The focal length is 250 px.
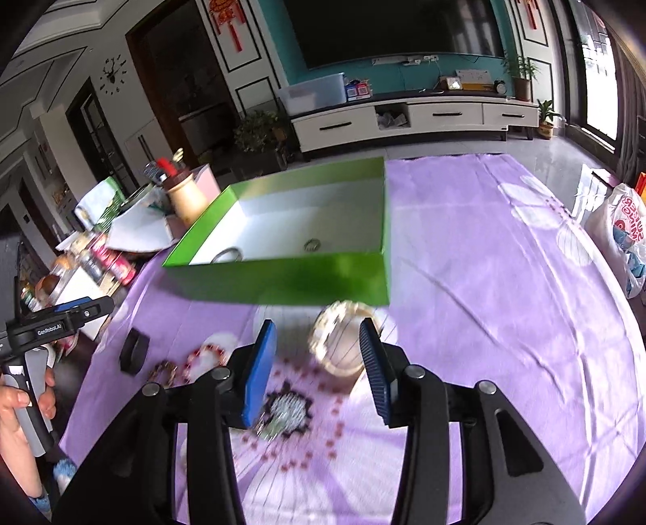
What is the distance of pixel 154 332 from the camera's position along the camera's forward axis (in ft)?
0.975

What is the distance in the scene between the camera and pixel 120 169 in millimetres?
2609

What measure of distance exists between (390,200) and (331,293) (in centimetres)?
20.8

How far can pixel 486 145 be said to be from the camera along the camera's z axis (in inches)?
54.64

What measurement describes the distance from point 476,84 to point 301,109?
1.449 meters

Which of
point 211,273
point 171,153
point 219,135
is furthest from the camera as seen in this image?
point 219,135

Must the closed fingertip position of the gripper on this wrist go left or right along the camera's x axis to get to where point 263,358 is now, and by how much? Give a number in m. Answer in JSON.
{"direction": "left", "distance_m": 0.024}

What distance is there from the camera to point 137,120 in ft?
6.033

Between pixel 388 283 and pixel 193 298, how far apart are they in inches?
10.31

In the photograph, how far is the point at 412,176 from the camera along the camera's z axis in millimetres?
409

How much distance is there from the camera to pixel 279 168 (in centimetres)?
169.4

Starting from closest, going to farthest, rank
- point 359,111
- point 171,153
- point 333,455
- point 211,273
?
point 333,455
point 211,273
point 359,111
point 171,153

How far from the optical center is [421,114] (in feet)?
4.679

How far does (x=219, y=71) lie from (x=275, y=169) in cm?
112.5

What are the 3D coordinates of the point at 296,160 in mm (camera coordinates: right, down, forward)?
(-186, -823, 1878)

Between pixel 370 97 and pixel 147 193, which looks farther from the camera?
pixel 370 97

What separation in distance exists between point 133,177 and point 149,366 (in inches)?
128.16

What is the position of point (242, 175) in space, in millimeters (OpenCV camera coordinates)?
(-582, -656, 1743)

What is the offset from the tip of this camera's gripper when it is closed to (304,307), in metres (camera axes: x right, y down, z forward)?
(-0.018, 0.012, 0.135)

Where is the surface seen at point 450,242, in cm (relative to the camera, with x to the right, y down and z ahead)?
(15.7, -2.4, 27.0)

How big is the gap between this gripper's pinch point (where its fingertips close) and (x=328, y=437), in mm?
104

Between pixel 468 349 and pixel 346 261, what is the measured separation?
0.433 feet

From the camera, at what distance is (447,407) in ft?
0.184

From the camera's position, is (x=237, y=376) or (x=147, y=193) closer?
(x=237, y=376)

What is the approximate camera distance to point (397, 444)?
14.0cm

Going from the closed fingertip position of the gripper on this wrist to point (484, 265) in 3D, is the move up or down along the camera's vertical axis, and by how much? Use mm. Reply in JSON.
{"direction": "up", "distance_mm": 34}

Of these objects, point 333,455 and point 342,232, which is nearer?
point 333,455
